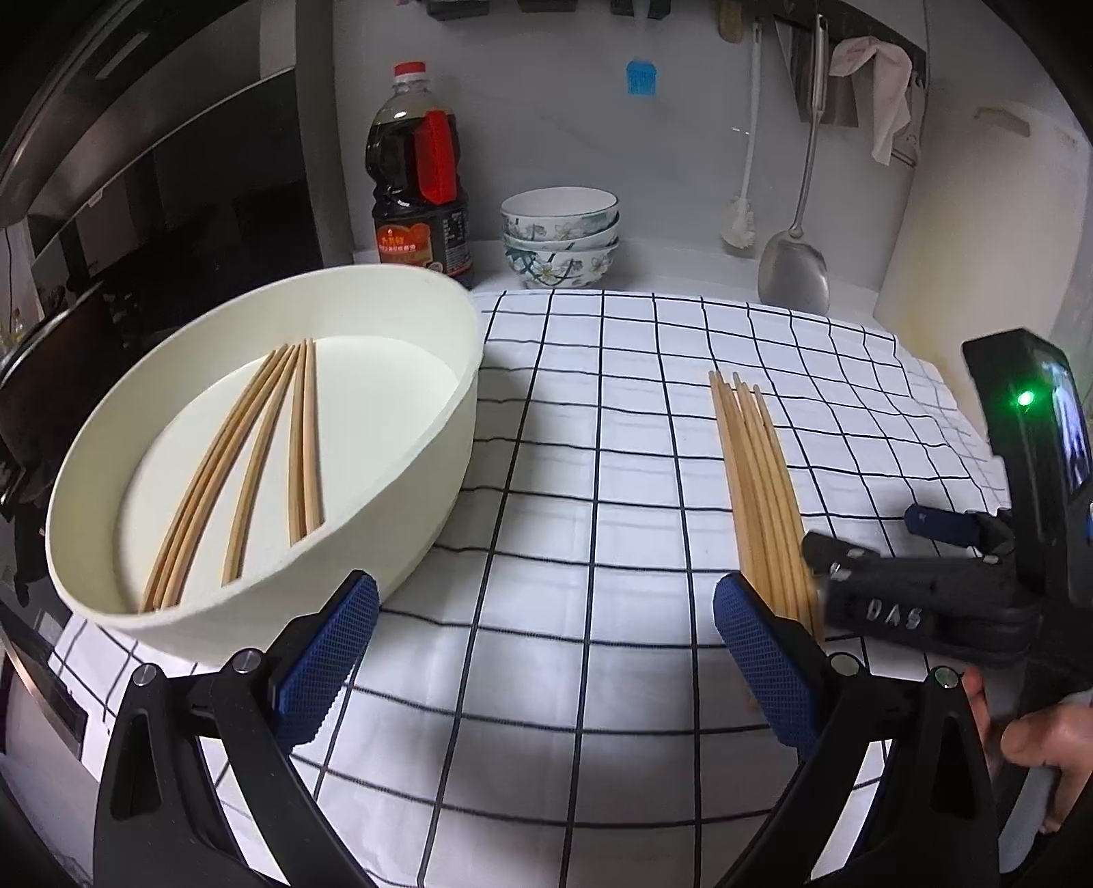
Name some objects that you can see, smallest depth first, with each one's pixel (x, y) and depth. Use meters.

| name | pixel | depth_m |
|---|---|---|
| white checkered tablecloth | [553, 697] | 0.143 |
| wooden chopstick | [233, 558] | 0.150 |
| wooden chopstick | [296, 516] | 0.169 |
| wooden chopstick | [780, 594] | 0.170 |
| wooden chopstick | [312, 493] | 0.179 |
| wooden chopstick | [779, 544] | 0.191 |
| wooden chopstick | [742, 524] | 0.202 |
| soy sauce bottle | [419, 214] | 0.330 |
| white patterned bowl | [598, 240] | 0.343 |
| metal ladle | [793, 274] | 0.349 |
| white patterned bowl | [568, 214] | 0.354 |
| white patterned bowl | [535, 268] | 0.360 |

